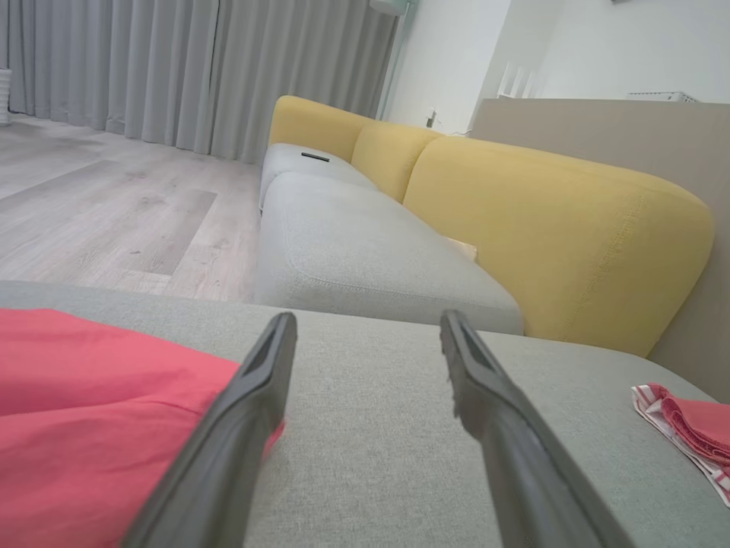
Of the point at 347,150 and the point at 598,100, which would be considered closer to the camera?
the point at 598,100

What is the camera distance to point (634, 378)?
1.763 ft

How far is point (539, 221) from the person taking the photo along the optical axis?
90.4cm

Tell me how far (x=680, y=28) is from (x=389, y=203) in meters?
1.087

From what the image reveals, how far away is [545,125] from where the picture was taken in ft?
4.610

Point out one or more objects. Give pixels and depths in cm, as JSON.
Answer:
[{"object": "yellow backrest", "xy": [547, 228], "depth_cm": 87.6}, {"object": "garment", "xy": [31, 411], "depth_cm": 18.0}]

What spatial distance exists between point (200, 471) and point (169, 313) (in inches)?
14.89

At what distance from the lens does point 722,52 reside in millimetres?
1021

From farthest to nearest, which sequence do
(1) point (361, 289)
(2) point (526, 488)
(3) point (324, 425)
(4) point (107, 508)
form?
(1) point (361, 289)
(3) point (324, 425)
(4) point (107, 508)
(2) point (526, 488)

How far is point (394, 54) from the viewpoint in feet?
11.020

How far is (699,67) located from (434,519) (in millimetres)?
1496

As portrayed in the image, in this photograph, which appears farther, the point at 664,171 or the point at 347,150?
the point at 347,150

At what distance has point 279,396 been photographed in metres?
0.083

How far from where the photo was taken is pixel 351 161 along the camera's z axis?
9.373 feet

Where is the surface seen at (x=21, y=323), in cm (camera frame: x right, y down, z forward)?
(-24.2, 3.4, 25.2)

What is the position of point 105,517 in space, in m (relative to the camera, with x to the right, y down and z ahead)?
(-0.114, 0.107, 0.154)

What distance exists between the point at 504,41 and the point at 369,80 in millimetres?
2003

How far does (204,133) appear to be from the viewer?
339.5 centimetres
